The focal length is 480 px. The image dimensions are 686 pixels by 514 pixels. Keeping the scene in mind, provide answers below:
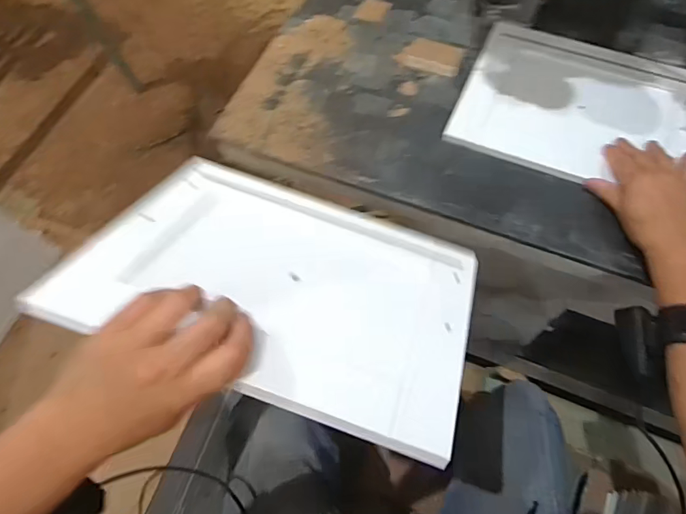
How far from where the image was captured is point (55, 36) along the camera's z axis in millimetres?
1882

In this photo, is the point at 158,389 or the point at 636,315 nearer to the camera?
the point at 158,389

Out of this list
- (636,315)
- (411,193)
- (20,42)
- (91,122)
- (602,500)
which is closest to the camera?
(636,315)

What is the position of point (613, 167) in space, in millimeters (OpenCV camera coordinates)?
(306, -102, 523)

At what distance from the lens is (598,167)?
0.540 metres

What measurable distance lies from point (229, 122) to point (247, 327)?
399 mm

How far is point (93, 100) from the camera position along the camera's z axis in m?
1.637

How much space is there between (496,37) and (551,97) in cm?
11.6

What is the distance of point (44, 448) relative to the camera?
29.0 cm

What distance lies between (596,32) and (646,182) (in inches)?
12.13

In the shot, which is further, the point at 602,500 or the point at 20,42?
the point at 20,42

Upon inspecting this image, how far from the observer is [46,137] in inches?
64.78

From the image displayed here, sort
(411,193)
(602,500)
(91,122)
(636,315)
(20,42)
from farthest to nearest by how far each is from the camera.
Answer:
(20,42) > (91,122) > (602,500) > (411,193) > (636,315)

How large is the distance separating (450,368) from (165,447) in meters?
0.407

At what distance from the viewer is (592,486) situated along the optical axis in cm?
95.0

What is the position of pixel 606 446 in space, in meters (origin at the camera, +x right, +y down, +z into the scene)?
(0.647, 0.466, 1.138)

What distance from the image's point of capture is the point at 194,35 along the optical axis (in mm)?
1720

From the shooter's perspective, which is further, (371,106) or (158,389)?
(371,106)

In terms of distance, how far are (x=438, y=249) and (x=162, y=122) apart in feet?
4.734

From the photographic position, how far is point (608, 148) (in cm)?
54.7

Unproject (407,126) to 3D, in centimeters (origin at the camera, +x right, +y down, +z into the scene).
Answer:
(8.3, -16.8, 60.8)

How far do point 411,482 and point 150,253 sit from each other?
2.969ft

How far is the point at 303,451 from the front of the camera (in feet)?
2.344
